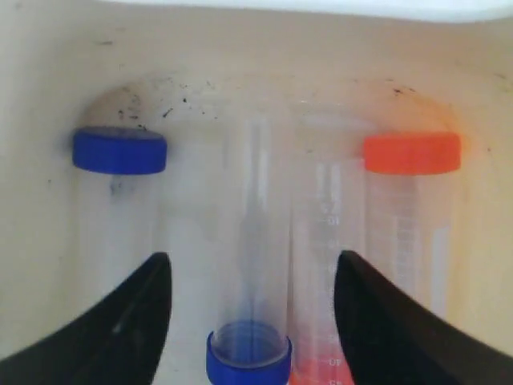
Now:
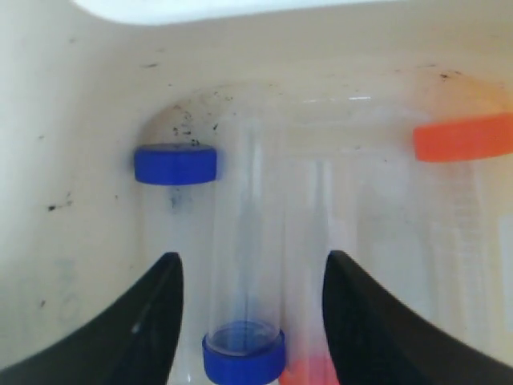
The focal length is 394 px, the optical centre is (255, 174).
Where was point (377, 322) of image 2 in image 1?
on the gripper
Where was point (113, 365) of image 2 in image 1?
on the gripper
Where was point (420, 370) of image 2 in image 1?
on the gripper
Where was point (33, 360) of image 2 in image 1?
on the gripper
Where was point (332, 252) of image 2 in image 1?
on the gripper
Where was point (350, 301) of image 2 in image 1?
on the gripper
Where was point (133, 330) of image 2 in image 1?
on the gripper
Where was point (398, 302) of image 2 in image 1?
on the gripper
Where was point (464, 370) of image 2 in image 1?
on the gripper
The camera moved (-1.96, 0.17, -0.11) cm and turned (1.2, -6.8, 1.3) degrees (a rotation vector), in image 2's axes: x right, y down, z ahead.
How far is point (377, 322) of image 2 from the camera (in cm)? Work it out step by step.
In image 1: it moves with the camera, so can't triangulate
Depth ≈ 7.9 cm
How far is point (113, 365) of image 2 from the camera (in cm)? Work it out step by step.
In image 1: it moves with the camera, so can't triangulate
Depth ≈ 6.4 cm
